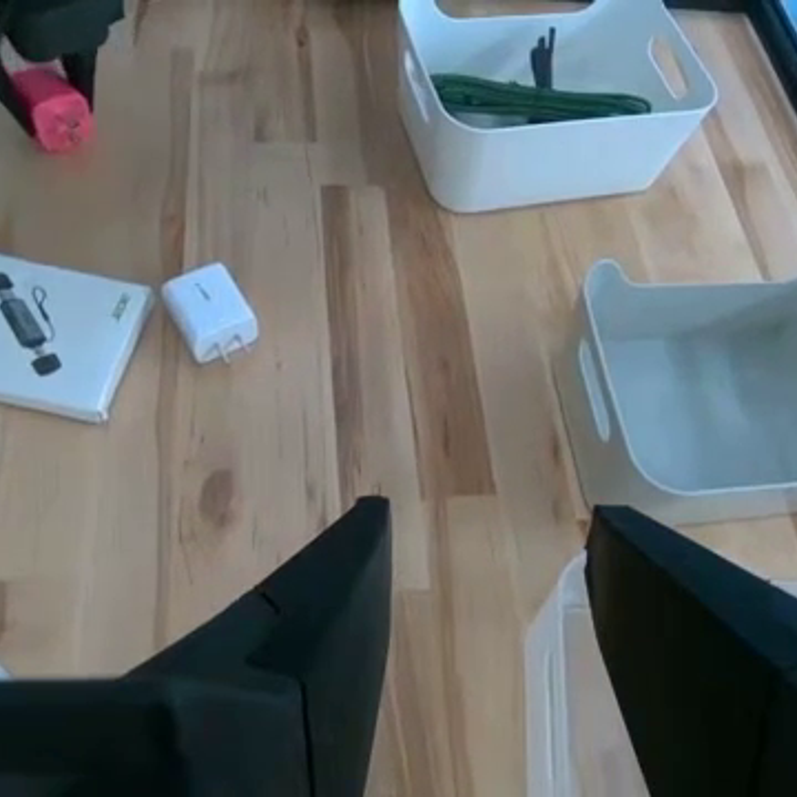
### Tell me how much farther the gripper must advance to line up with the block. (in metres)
0.357 m

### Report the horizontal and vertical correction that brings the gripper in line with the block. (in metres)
0.235 m left, 0.071 m up

